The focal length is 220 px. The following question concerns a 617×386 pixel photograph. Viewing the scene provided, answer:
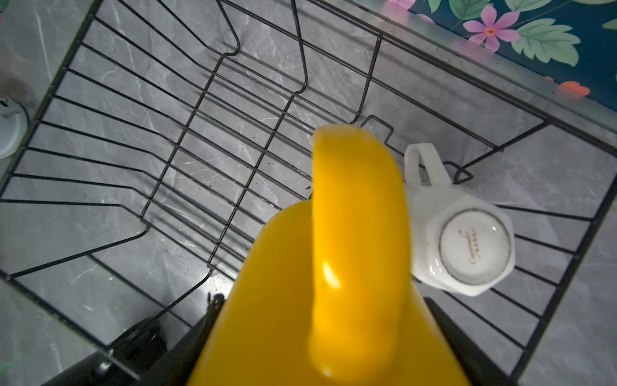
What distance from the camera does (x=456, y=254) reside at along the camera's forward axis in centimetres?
13.8

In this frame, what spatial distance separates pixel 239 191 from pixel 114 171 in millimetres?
191

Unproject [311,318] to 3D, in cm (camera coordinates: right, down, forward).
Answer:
(-0.3, 3.6, 6.2)

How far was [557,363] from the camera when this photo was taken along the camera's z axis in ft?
0.845

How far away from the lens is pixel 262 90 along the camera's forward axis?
11.64 inches

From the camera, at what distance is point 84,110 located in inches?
12.53

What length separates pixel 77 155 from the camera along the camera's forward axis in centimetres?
31.6

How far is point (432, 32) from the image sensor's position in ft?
0.974

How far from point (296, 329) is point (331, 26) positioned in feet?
1.102

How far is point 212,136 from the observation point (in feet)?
0.977

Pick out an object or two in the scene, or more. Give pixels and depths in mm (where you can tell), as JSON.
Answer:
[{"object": "white mug", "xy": [468, 247], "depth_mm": 139}, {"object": "yellow mug", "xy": [333, 267]}]

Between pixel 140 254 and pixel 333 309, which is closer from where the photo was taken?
pixel 333 309

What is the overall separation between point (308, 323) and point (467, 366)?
47 millimetres

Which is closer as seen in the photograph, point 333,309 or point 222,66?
point 333,309

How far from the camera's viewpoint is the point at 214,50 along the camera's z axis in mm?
297

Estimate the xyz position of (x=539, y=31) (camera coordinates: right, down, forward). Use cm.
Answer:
(24.5, -16.5, 24.5)

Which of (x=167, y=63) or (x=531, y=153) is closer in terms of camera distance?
(x=531, y=153)

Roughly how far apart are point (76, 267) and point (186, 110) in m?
0.265
